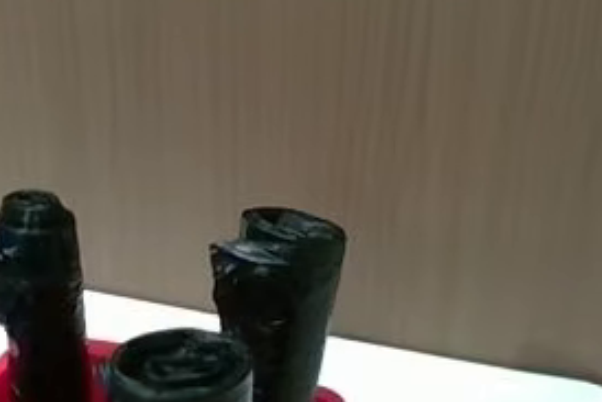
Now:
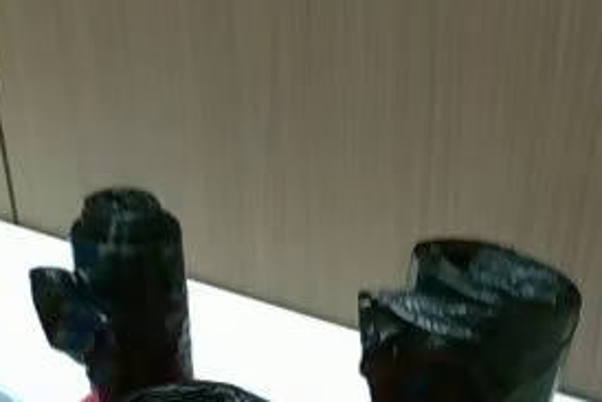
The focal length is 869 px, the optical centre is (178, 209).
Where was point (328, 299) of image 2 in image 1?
[163, 285]
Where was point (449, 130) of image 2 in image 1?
[250, 144]
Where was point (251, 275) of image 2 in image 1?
[98, 272]
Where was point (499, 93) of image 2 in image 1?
[284, 114]
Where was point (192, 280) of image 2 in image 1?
hidden
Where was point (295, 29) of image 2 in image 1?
[128, 70]
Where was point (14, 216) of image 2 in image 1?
out of view
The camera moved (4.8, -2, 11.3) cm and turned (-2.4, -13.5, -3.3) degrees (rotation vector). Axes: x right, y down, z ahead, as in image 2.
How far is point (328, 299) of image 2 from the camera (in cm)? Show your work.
Same point in image 1: (163, 285)
Lens distortion: small
Without the rotation = (163, 285) rotated by (2.4, 13.5, 3.3) degrees = (367, 255)
Disparity in y = 255 - 299 = -44 px
Pixels from centre = 255 - 209 = 46 px
Depth = (focal length × move down - pixels from centre × move ahead) / disparity = (869 × (-2) - 46 × 11.3) / (-44) = (-1738 - 519.8) / (-44) = -2257.8 / (-44) = 51.3 cm
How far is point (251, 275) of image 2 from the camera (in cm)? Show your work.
Same point in image 1: (98, 272)
Lens distortion: small
Without the rotation = (98, 272) rotated by (2.4, 13.5, 3.3) degrees = (301, 237)
Disparity in x = 301 - 251 = 50 px
Pixels from centre = 301 - 178 = 123 px
Depth = (focal length × move right - pixels from centre × move ahead) / disparity = (869 × 4.8 - 123 × 11.3) / 50 = (4171.2 - 1389.9) / 50 = 2781.3 / 50 = 55.6 cm
